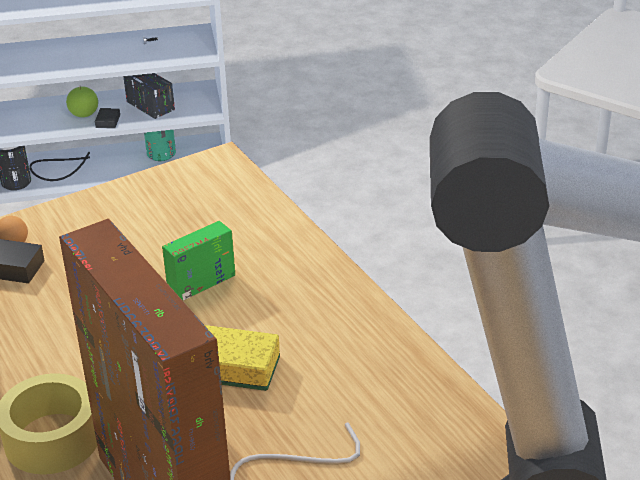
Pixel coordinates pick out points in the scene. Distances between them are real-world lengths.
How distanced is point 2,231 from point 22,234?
0.025 meters

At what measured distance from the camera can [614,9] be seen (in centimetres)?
301.3

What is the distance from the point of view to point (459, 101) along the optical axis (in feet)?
3.338

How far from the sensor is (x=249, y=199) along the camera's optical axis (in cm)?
172.9

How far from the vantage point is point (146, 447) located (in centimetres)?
116.6

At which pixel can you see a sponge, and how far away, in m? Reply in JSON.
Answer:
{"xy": [246, 357], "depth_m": 1.420}

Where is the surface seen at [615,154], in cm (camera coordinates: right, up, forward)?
(78.3, 22.7, 335.2)

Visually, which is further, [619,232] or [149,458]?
[149,458]

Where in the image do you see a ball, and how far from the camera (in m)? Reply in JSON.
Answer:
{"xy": [13, 229], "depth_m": 1.625}

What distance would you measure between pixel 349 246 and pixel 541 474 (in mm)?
1932

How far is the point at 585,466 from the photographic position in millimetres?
1140

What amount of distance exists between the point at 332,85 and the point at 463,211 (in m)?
2.746

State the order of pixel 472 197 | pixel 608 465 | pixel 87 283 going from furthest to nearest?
pixel 608 465
pixel 87 283
pixel 472 197

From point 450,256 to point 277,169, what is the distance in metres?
0.576

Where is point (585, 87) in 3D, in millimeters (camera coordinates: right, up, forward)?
(573, 329, 2728)

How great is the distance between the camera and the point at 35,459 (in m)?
1.318

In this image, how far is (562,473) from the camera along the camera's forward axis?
1136 millimetres

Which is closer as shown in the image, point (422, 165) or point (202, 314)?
point (202, 314)

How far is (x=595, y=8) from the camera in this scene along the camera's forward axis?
403.5 cm
